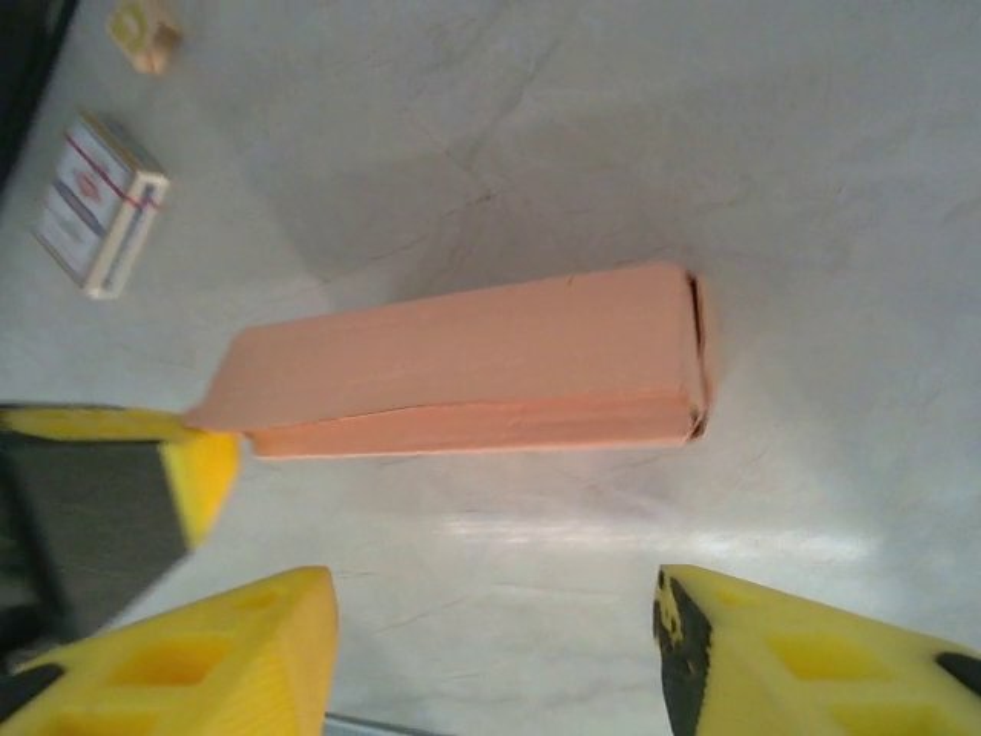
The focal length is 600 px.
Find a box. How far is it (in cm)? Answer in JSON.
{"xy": [590, 359], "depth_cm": 14.8}
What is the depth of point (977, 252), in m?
0.204
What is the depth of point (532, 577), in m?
0.292
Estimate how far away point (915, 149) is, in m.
0.206
